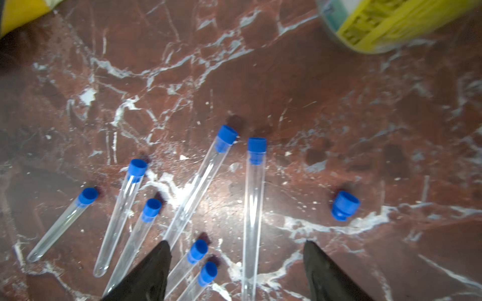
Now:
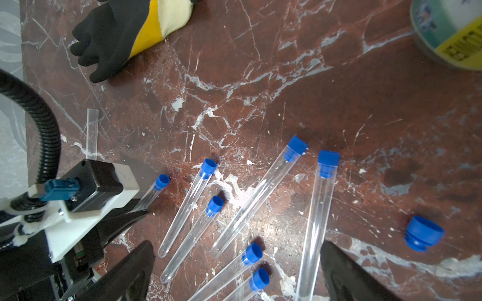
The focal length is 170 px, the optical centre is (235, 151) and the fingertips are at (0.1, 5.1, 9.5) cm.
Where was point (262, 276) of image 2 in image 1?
[210, 270]
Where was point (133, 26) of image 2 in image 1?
out of view
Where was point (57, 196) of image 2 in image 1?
out of view
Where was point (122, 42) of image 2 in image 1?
out of view
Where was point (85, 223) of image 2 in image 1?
out of view
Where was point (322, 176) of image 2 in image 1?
[253, 164]
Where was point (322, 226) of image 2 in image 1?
[258, 210]
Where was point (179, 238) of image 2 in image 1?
[118, 250]
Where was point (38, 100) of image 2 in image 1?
out of view
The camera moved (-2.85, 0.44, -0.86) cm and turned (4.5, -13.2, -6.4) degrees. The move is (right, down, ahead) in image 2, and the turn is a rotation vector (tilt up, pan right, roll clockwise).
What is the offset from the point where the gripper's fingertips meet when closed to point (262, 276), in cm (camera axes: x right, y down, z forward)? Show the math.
Match in image 1: (210, 270)
Lens distortion: small
Without the rotation = (210, 270) rotated by (-4.5, 13.2, 6.4) degrees = (235, 287)
Parallax in x = 235 - 262 = -27 px
Pixels from centre = 235 - 235 = 0 px
Depth = (focal length * move right - pixels from centre * move ahead) / parallax = (170 * (-2.85) - 0 * (-0.86)) / (-27) = (-484.5 - 0) / (-27) = -484.5 / (-27) = 17.9 cm
Right of the camera ~ 2.9 cm
Down from the camera ~ 12.3 cm
Offset = (right, down, depth) - fingertips = (2.9, 12.3, 17.9) - (0.1, 5.1, 9.5) = (2.8, 7.2, 8.4) cm
Between the fingers? no
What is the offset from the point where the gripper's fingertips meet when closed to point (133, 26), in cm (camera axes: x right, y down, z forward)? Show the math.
Match in image 1: out of view, so can't triangulate
Depth ~ 20.9 cm
Right of the camera ~ -12.6 cm
Down from the camera ~ -14.4 cm
Offset = (right, down, depth) - fingertips = (-12.6, -14.4, 20.9) - (0.1, 5.1, 9.5) = (-12.7, -19.5, 11.4) cm
Between the fingers? no
